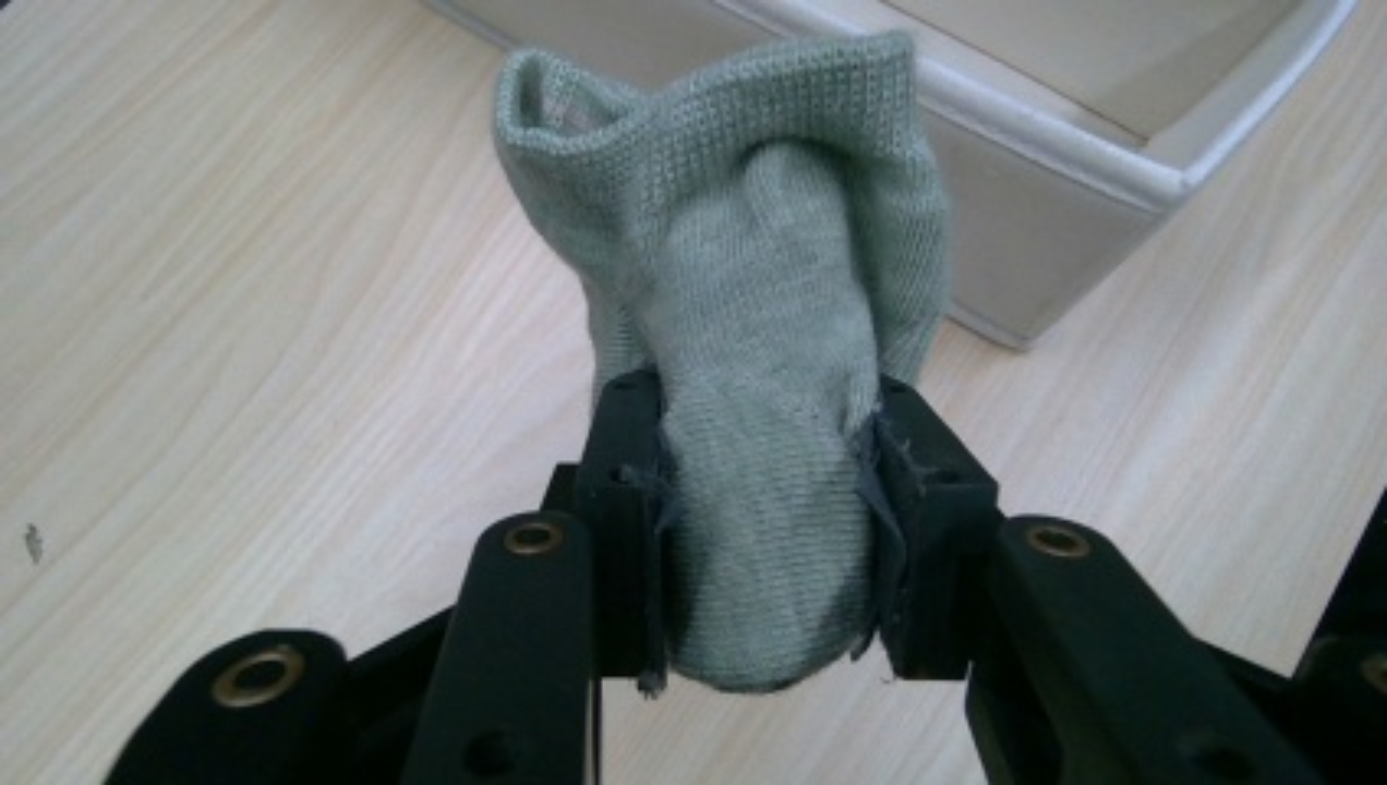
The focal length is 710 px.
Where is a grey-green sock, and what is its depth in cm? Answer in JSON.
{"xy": [760, 328], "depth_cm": 9.4}
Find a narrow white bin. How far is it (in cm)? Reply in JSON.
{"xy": [1061, 161], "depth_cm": 17.2}
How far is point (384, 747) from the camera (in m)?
0.063
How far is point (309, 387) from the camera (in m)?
0.275
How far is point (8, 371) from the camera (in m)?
0.285
